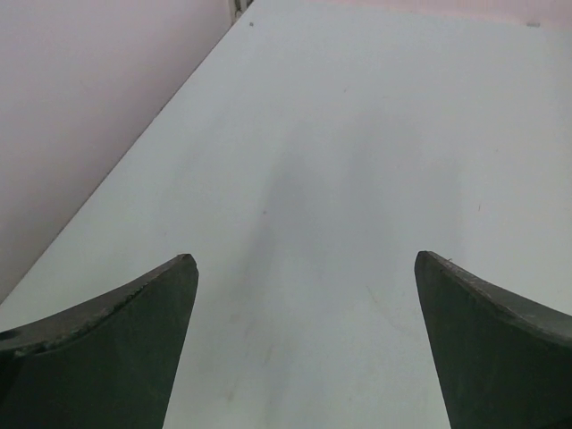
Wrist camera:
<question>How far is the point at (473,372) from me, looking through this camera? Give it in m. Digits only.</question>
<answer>0.095</answer>
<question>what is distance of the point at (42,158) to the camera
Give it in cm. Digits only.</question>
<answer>31.4</answer>
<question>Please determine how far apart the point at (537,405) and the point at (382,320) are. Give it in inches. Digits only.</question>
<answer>6.7</answer>
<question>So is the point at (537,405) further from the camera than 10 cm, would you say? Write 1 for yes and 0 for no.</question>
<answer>0</answer>
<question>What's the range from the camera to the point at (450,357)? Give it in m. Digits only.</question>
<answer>0.109</answer>
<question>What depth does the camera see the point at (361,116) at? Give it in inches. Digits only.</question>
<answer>14.0</answer>
